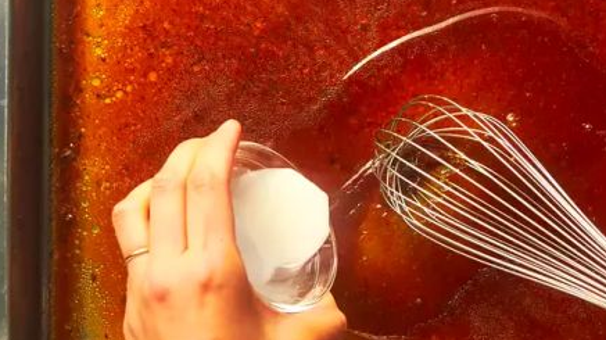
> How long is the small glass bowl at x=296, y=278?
8.7 centimetres
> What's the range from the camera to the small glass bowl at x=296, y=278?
51.7 centimetres
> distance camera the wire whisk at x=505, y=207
57.7 centimetres
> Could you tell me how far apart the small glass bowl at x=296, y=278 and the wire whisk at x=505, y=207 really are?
12.8 centimetres
